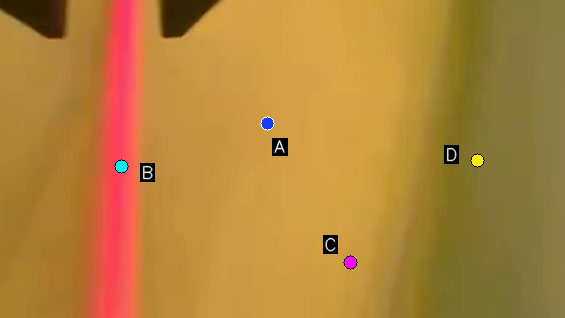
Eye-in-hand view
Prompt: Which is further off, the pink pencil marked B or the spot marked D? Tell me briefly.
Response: It would be the spot marked D.

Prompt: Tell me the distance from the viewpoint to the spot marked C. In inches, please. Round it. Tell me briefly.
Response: Estimated at 7 inches.

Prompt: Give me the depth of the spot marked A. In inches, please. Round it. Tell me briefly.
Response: It's about 7 inches away.

